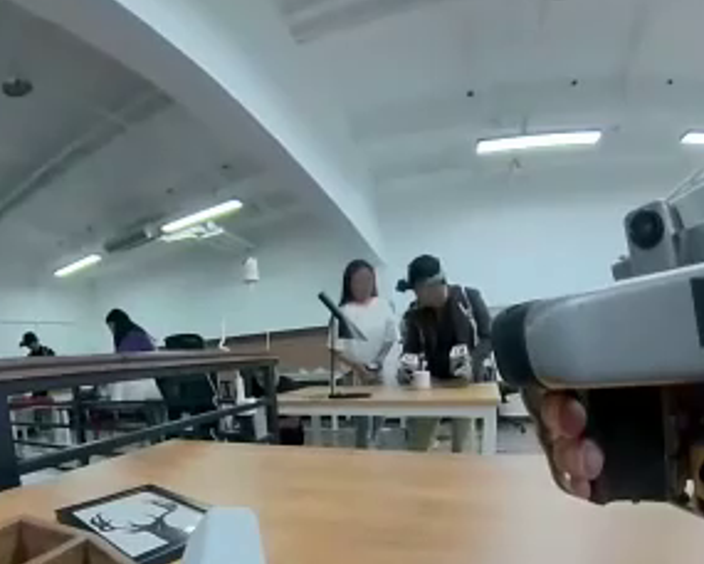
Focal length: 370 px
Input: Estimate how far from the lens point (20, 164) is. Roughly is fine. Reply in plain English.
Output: From the viewpoint of this photo, point (20, 164) is 3.8 m away.
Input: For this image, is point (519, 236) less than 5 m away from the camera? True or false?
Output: False.
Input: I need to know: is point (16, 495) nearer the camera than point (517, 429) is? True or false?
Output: True.
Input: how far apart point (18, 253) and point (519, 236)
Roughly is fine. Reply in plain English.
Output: The distance of point (18, 253) from point (519, 236) is about 8.9 m.
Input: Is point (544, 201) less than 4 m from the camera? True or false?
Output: False.
